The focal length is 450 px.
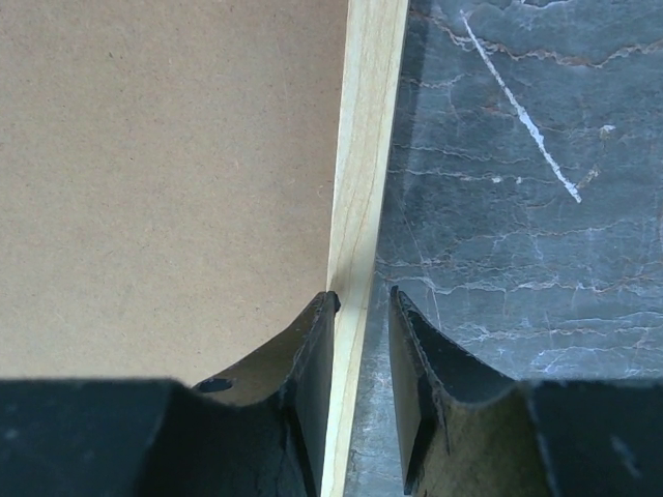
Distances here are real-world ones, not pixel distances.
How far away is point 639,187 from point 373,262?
0.289 ft

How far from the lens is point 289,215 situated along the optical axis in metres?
0.160

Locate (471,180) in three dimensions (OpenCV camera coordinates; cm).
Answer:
(4.6, -2.2, 14.3)

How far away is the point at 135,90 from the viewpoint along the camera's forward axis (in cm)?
14.9

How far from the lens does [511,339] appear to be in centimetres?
16.8

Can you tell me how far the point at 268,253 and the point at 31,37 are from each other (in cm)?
10.1

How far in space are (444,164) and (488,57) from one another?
1.32 inches

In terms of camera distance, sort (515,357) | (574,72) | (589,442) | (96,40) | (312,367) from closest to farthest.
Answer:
1. (589,442)
2. (312,367)
3. (574,72)
4. (96,40)
5. (515,357)

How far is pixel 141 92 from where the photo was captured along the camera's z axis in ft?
0.488

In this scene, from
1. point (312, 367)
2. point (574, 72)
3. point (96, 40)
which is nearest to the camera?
point (312, 367)

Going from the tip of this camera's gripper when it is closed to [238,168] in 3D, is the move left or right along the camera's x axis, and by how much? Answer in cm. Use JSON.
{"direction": "left", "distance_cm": 4.1}

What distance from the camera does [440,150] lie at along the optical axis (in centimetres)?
14.1

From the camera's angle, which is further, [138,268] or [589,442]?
[138,268]

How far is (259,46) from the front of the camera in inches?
5.38

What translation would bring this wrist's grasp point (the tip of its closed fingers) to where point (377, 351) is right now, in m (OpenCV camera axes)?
(0.009, 0.025, 0.034)

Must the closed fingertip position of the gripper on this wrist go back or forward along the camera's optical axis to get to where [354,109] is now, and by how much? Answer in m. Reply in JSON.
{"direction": "back", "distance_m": 0.018}

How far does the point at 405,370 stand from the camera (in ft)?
0.301

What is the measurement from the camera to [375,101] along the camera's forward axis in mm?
125

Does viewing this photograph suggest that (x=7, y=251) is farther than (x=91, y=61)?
Yes

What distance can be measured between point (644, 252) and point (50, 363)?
9.79 inches

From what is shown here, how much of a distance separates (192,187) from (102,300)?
6.9 centimetres

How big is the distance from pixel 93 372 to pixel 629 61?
0.782 ft

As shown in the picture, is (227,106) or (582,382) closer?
(582,382)

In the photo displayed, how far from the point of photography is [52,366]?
21.2 centimetres

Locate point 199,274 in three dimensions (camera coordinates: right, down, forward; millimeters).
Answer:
(-50, 10, 176)

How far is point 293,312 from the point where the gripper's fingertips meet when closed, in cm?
4.0

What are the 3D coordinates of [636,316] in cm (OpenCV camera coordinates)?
(11.1, 2.5, 15.4)
